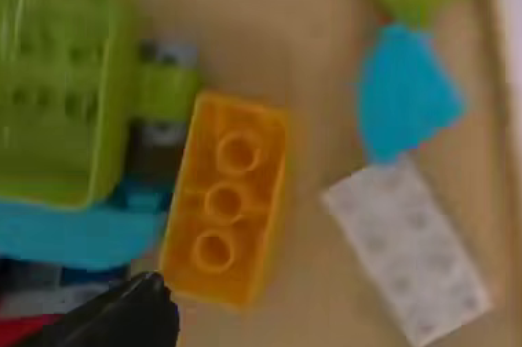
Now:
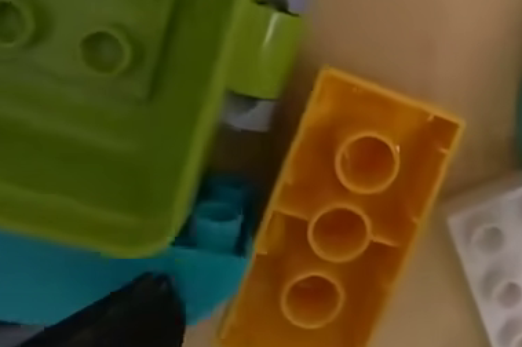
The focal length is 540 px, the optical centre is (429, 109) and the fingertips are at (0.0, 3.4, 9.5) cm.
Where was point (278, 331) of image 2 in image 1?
[195, 275]
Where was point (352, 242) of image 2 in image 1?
[235, 210]
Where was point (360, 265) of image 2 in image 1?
[243, 223]
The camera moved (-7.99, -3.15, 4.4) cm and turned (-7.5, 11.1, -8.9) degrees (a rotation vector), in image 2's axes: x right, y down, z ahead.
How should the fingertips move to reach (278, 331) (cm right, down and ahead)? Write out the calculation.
In image 1: (195, 275)
Lens distortion: small
Corrected for the turn = (195, 275) rotated by (7.5, -11.1, 8.9) degrees = (47, 165)
Parallax in x = 47 - 278 = -231 px
Pixels from centre = 47 - 429 = -382 px
Depth = (focal length * move right - pixels from centre * move ahead) / parallax = (540 * (-7.99) - (-382) * 4.4) / (-231) = (-4314.6 - (-1680.8)) / (-231) = -2633.8 / (-231) = 11.4 cm
Right of the camera = (x - centre x) * depth / focal length = (278 - 429) * 11.4 / 540 = -3.2 cm
Down from the camera = (y - centre y) * depth / focal length = (331 - 109) * 11.4 / 540 = 4.7 cm
From the fingertips = (right, down, depth) - fingertips = (-3.2, 4.7, 11.4) - (0.0, 3.4, 9.5) = (-3.2, 1.3, 1.9) cm
Is that point where the fingertips would close? no
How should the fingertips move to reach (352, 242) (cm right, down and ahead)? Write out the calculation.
In image 1: (235, 210)
Lens distortion: small
Corrected for the turn = (235, 210) rotated by (7.5, -11.1, 8.9) degrees = (101, 102)
Parallax in x = 101 - 352 = -251 px
Pixels from centre = 101 - 429 = -328 px
Depth = (focal length * move right - pixels from centre * move ahead) / parallax = (540 * (-7.99) - (-328) * 4.4) / (-251) = (-4314.6 - (-1443.2)) / (-251) = -2871.4 / (-251) = 11.4 cm
Right of the camera = (x - centre x) * depth / focal length = (352 - 429) * 11.4 / 540 = -1.6 cm
Down from the camera = (y - centre y) * depth / focal length = (242 - 109) * 11.4 / 540 = 2.8 cm
From the fingertips = (right, down, depth) - fingertips = (-1.6, 2.8, 11.4) - (0.0, 3.4, 9.5) = (-1.6, -0.6, 1.9) cm
Is that point where the fingertips would close? no
